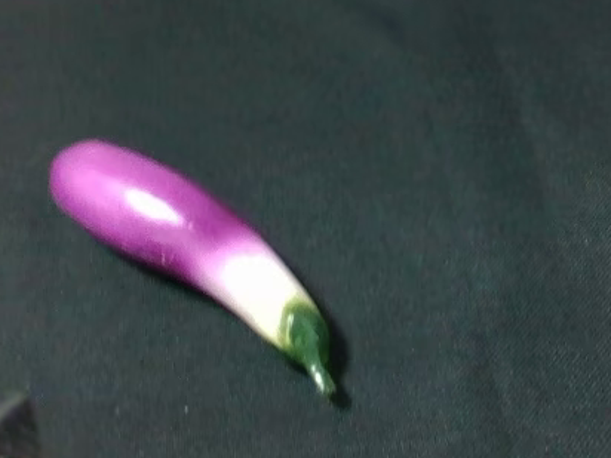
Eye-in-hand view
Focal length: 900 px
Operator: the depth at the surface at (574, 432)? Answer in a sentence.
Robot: The estimated depth of the surface at (574, 432) from the camera is 15.3 in.
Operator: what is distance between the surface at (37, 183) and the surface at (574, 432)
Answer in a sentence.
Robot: From the surface at (37, 183) to the surface at (574, 432) it is 12.3 in.
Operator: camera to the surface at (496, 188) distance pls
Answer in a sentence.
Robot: From the lens, the surface at (496, 188) is about 18.9 in away.
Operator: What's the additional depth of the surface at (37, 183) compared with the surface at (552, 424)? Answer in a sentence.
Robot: Relative to the surface at (552, 424), the surface at (37, 183) is further back by 4.7 in.
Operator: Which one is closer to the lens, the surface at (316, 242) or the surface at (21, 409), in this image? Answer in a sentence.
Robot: Checking the surface at (316, 242) against the surface at (21, 409), the one with less depth is the surface at (21, 409).
